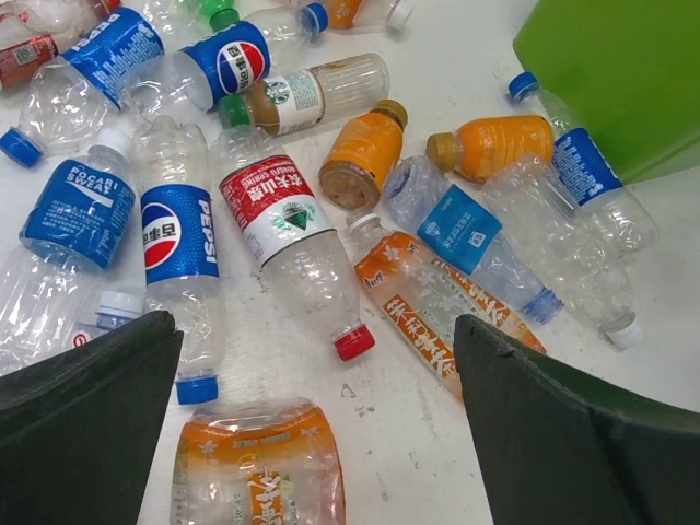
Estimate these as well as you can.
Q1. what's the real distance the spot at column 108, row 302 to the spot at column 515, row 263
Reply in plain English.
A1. About 358 millimetres apart.

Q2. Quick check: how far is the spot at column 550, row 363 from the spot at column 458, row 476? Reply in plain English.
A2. That's roughly 341 millimetres.

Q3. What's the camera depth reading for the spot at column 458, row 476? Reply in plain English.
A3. That's 401 millimetres.

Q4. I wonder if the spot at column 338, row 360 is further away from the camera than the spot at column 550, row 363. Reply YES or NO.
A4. YES

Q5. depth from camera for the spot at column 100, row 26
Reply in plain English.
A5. I'd say 414 millimetres.

